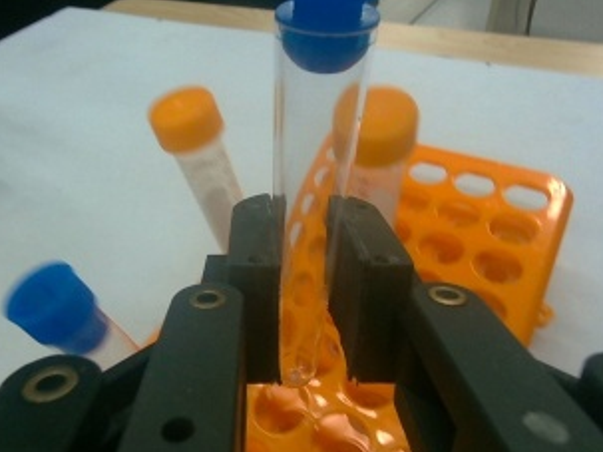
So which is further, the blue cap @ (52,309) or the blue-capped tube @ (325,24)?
The blue cap

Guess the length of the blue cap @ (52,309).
2.2 cm

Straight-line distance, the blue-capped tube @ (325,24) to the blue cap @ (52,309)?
7.6 cm

